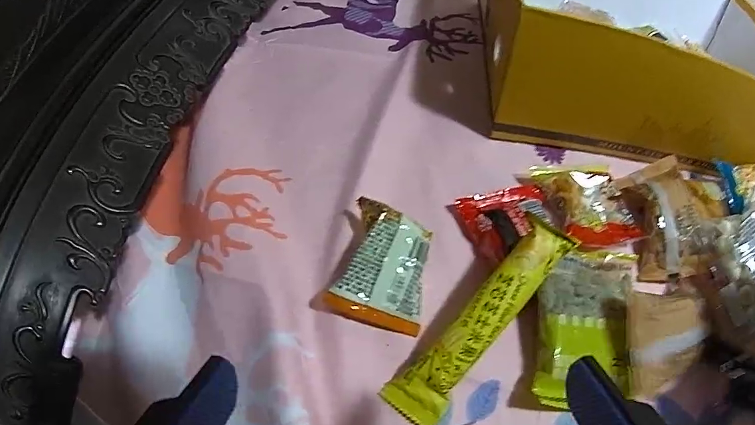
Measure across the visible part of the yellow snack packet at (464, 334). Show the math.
Actual size ~ 13.4 cm
Opposite edges: (402, 414), (550, 227)
Apparent size = sqrt((550 - 402)**2 + (414 - 227)**2) = 238 px
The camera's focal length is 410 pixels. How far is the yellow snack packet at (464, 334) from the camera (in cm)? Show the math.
Depth = focal length * actual size / apparent size = 410 * 13.4 / 238 = 23.1 cm
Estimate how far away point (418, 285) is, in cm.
24.5
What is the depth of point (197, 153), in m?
0.283
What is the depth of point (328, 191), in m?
0.288
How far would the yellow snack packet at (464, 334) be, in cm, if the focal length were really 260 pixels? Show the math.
Depth = focal length * actual size / apparent size = 260 * 13.4 / 238 = 14.6 cm
